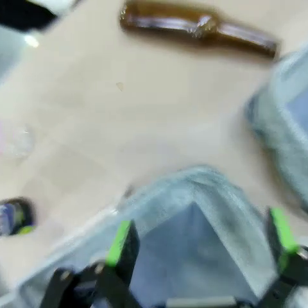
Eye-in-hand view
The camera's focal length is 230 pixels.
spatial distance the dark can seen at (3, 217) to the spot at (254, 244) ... 32cm
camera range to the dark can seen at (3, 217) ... 26cm
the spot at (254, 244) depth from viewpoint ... 24cm
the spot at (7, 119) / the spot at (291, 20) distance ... 48cm
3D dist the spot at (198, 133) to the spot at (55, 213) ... 23cm
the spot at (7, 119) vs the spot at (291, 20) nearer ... The spot at (291, 20)
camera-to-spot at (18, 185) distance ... 33cm
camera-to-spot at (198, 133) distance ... 27cm
